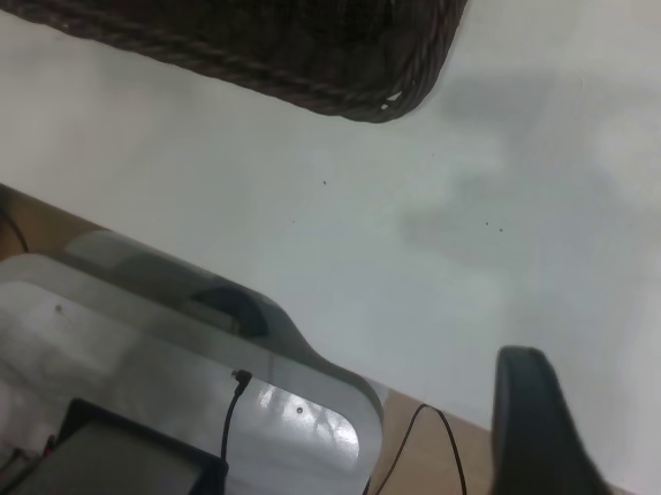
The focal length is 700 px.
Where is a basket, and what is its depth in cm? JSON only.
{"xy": [328, 28], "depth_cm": 42.5}
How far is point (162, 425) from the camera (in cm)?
81.5
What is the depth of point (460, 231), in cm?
44.7
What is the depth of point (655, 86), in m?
0.42
